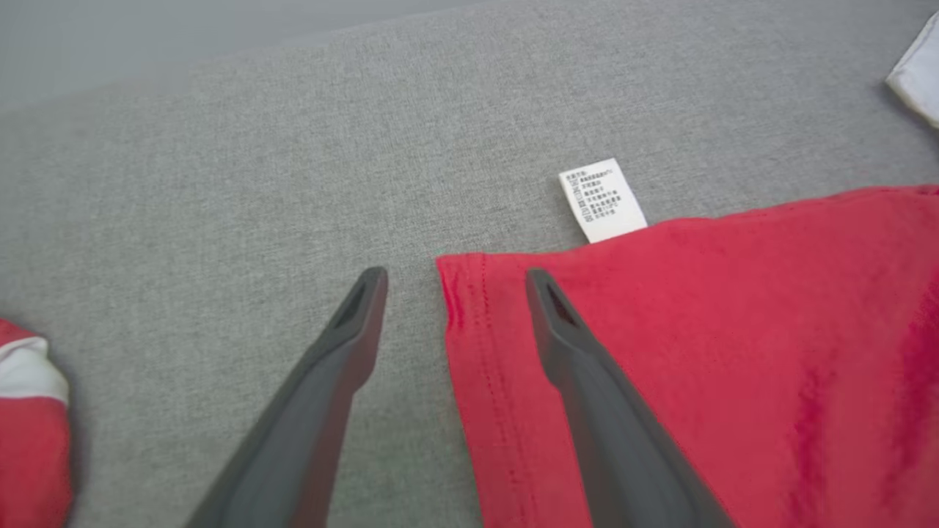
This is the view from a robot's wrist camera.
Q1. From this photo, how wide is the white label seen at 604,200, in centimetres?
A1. 2.6 cm

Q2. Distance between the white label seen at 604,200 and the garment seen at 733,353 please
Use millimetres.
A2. 74 mm

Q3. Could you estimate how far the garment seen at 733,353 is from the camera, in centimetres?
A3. 13.0 cm

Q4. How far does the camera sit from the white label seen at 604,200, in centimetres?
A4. 14.6 cm

